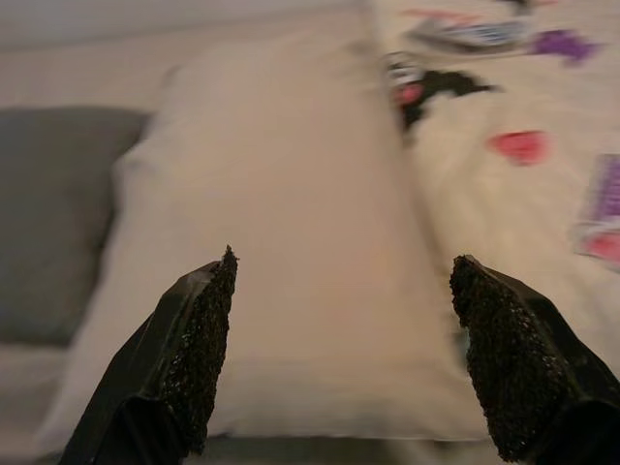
the spot at pixel 526,368 → the spot at pixel 363,275 length (cm)	26
the spot at pixel 312,377 camera range (cm)	30
camera depth of the spot at pixel 526,368 (cm)	8
